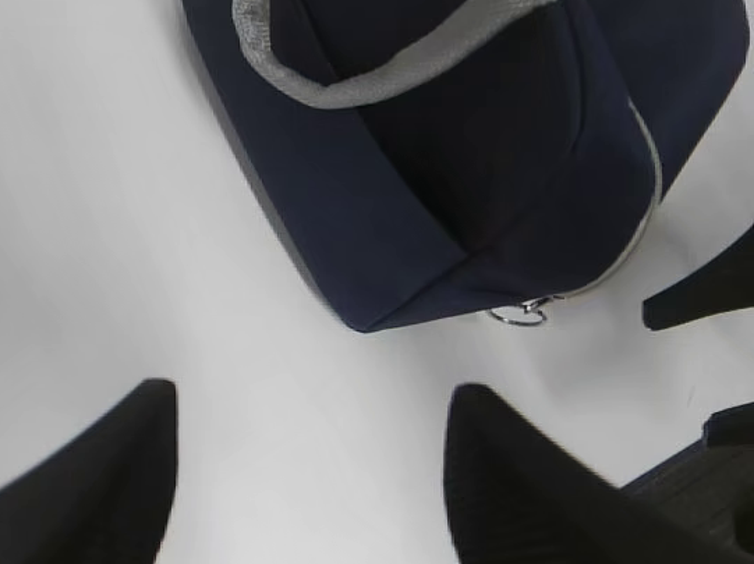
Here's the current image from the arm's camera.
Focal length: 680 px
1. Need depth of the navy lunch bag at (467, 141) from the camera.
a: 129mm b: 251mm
b: 251mm
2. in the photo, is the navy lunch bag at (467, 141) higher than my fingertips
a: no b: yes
b: yes
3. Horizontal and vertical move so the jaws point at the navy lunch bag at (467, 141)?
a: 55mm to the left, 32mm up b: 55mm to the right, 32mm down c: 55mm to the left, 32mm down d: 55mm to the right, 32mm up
d: 55mm to the right, 32mm up
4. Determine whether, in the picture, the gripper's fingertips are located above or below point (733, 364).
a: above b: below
b: below
